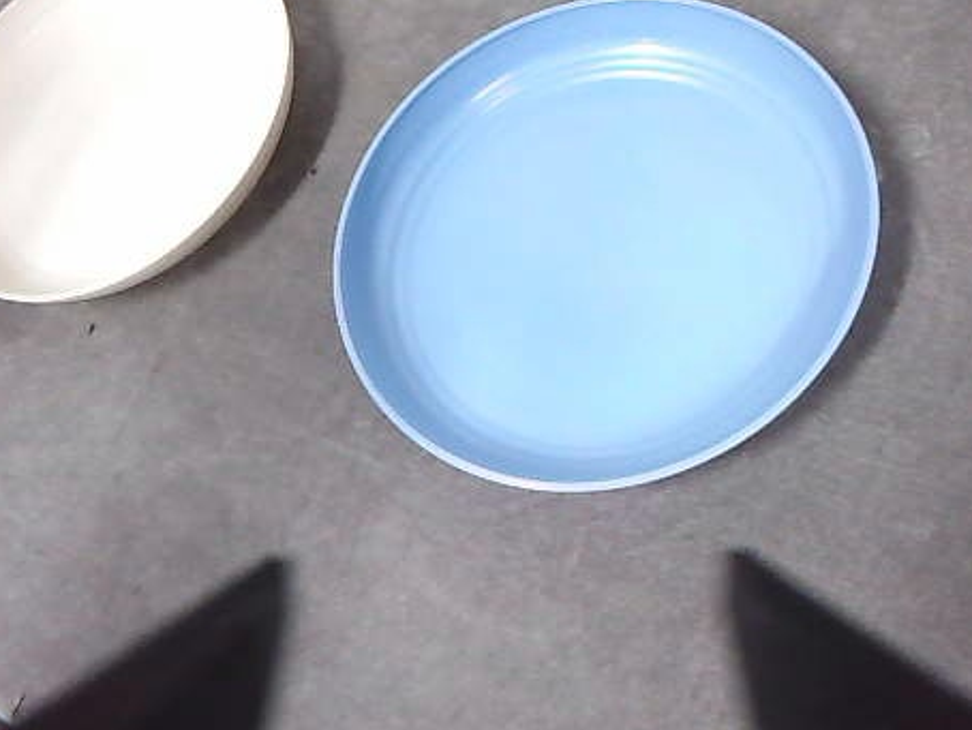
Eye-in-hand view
### How far left or right of the fingertips is the white plate @ (105, 125) in cm?
It's 19.3 cm to the left.

### Project the fingertip-to-white plate @ (105, 125) vector onto the approach axis: how long is it in cm?
Looks like 37.4 cm.

### Relative to my gripper, is the blue plate @ (609, 232) on the left or the right?
The answer is right.

### How far ahead along the tool axis is the blue plate @ (609, 232) from the TCP in cm?
25.7 cm in the pointing direction.

### wrist camera vertical offset from the gripper axis to the white plate @ (105, 125)
I need it in cm.
Around 0.5 cm up, I think.

